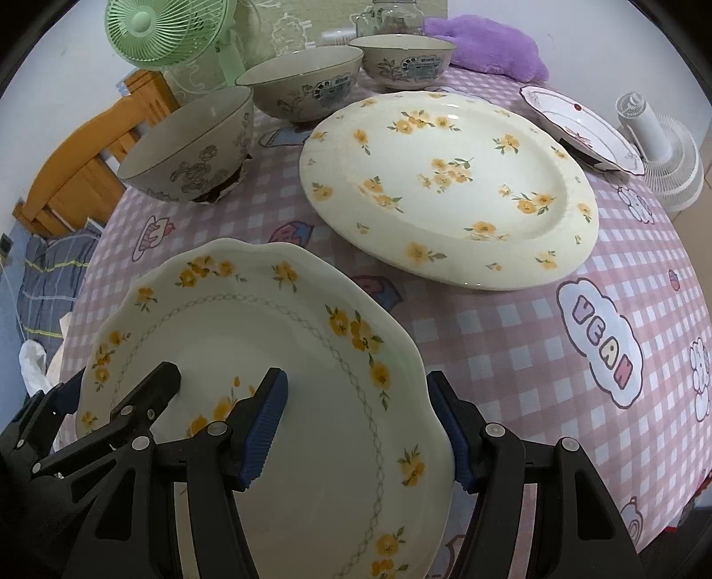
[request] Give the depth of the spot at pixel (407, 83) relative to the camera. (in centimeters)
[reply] 23.4 cm
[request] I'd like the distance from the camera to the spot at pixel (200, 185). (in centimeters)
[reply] 16.0 cm
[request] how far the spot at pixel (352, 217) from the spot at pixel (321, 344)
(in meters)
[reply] 0.068 m
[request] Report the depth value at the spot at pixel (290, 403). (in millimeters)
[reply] 126 mm
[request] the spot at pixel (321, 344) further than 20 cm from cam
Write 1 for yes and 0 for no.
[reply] 0
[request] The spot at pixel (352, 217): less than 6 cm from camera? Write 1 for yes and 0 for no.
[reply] 0
